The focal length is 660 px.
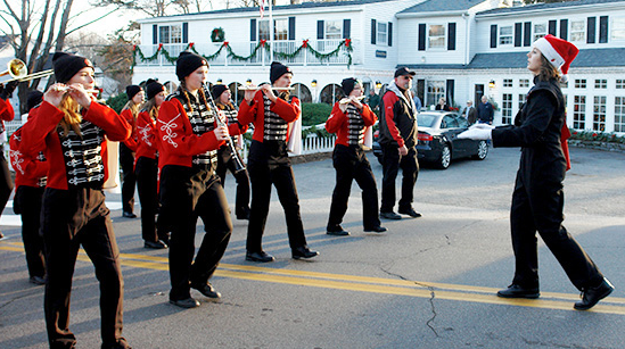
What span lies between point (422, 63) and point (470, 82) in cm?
287

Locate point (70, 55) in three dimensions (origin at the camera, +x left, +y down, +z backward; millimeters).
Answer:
(1685, -830, -4535)

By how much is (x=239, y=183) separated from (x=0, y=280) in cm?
409

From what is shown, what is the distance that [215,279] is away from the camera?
6676 millimetres

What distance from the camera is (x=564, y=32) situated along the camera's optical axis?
29665mm

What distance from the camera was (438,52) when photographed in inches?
1295

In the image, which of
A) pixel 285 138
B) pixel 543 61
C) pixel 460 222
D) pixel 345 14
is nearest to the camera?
pixel 543 61

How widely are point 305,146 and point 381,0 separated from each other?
17736 millimetres

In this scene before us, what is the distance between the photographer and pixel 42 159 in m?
5.21

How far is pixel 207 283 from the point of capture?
6014mm

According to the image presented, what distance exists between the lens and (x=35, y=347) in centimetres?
485

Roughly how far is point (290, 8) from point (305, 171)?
66.5ft

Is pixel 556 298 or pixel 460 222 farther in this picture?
pixel 460 222

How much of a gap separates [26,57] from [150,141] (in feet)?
98.4

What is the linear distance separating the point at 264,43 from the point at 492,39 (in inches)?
446

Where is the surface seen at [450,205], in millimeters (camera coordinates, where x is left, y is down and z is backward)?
(-2542, 566, -12333)

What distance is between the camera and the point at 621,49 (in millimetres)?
27422

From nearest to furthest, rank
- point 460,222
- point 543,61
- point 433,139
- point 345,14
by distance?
point 543,61
point 460,222
point 433,139
point 345,14

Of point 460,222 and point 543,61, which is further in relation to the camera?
point 460,222

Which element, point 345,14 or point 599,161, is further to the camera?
point 345,14

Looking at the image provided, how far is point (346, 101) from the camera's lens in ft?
29.0

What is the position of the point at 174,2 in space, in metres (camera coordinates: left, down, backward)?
(10.71, -13.37, -50.90)

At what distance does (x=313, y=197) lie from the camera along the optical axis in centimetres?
1304
